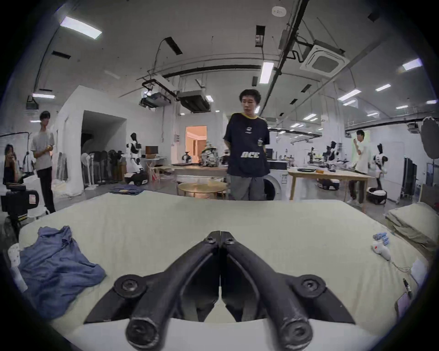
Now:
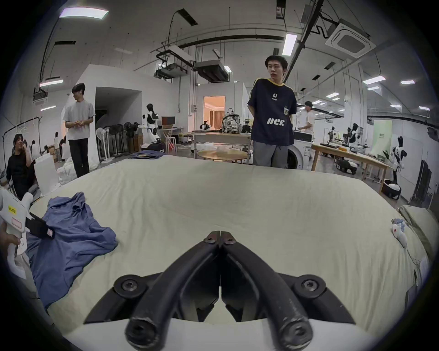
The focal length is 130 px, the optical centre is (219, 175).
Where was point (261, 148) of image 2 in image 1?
[237, 181]
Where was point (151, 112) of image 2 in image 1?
[135, 142]
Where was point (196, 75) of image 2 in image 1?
[179, 105]
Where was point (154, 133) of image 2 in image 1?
[137, 163]
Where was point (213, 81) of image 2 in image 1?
[195, 111]
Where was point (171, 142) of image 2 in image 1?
[154, 172]
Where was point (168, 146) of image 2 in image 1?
[151, 177]
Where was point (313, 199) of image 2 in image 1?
[283, 231]
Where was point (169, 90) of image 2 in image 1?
[153, 119]
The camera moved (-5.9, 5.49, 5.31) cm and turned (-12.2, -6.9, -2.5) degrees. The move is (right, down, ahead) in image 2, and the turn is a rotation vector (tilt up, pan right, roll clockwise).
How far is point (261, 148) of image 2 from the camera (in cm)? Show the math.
Match in image 1: (237, 181)
Lens distortion: small
Without the rotation = (237, 181) rotated by (12.2, 6.9, 2.5) degrees = (254, 154)
Shift in x = 254 − 261 = -7 px, too small to triangulate
Depth ≈ 109.1 cm
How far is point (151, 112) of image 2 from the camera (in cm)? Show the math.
Match in image 1: (135, 142)
Lens distortion: too large to triangulate
Depth ≈ 314.0 cm
